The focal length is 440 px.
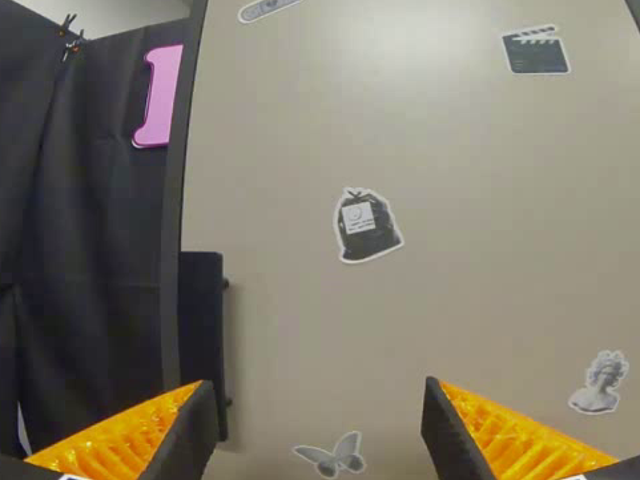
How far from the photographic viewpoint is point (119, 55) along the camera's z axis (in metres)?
1.006

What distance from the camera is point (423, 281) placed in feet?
0.879

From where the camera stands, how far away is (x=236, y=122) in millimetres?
315

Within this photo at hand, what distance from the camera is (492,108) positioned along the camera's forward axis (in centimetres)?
26.1

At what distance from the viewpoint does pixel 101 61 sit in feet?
3.369

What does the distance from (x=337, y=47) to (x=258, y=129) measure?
9.6 cm

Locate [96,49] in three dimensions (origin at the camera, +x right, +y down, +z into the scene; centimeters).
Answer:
(-68.9, -64.2, 104.6)

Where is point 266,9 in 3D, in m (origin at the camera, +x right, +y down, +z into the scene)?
(-0.047, -0.226, 0.318)

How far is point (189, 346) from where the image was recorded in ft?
0.926

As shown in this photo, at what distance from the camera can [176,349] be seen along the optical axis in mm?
284

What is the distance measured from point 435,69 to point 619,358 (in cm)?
26.4

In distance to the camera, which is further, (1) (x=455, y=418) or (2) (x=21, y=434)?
(2) (x=21, y=434)

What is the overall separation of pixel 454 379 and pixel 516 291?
7.6 cm

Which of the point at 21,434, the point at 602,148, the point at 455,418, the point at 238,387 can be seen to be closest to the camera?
the point at 455,418

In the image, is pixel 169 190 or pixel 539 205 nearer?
pixel 539 205

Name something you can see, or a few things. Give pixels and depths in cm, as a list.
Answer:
- cabinet door (441, 278): 26.5 cm
- handle (202, 345): 28.0 cm

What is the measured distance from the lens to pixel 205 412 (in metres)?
0.141

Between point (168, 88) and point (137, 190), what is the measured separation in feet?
0.975
